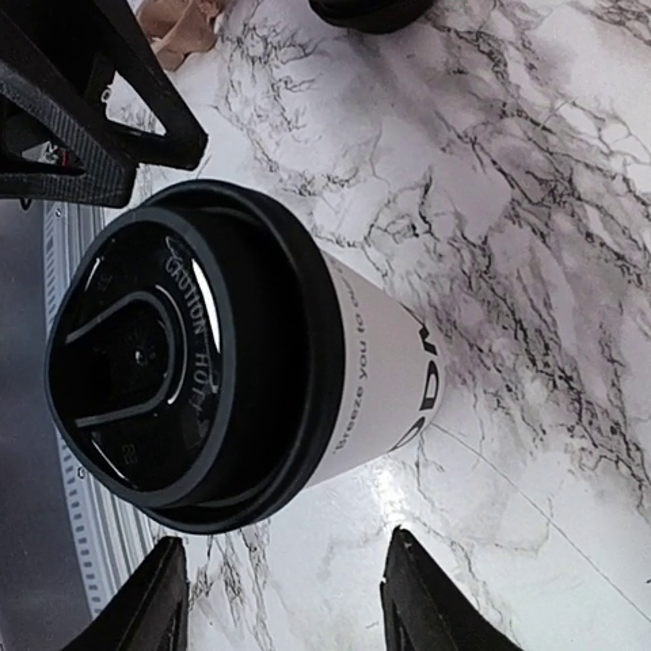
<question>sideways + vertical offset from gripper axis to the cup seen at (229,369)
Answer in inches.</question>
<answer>0.4 in left and 1.7 in up.</answer>
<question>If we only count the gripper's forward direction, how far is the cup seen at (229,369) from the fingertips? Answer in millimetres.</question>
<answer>Roughly 9 mm.</answer>
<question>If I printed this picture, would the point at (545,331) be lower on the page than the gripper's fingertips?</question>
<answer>No.</answer>
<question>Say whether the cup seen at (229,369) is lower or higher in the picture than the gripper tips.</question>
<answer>Higher.</answer>
